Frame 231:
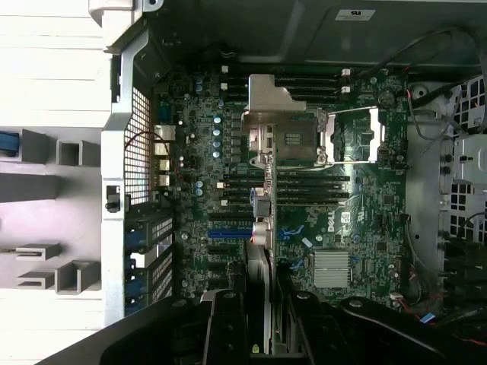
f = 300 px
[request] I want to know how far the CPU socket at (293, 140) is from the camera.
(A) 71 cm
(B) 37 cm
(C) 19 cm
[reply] (B)
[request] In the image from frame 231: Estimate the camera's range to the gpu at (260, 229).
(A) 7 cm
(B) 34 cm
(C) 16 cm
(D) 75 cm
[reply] (C)
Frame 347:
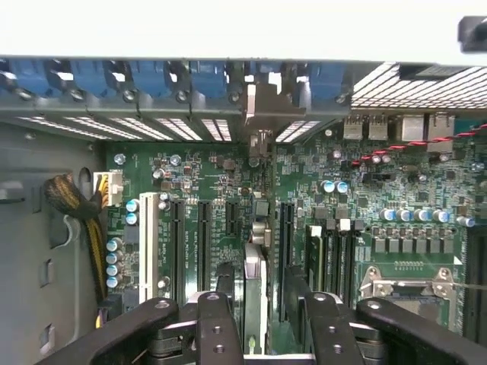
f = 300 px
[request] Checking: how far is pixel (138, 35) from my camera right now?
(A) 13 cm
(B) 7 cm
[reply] (B)
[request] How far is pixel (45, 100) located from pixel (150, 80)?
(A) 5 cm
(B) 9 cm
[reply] (A)
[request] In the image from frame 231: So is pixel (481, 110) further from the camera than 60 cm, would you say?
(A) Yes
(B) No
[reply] (B)
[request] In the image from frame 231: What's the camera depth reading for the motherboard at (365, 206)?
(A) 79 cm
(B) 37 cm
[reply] (B)
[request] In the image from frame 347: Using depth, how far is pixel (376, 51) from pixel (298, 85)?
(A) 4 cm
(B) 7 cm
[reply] (A)
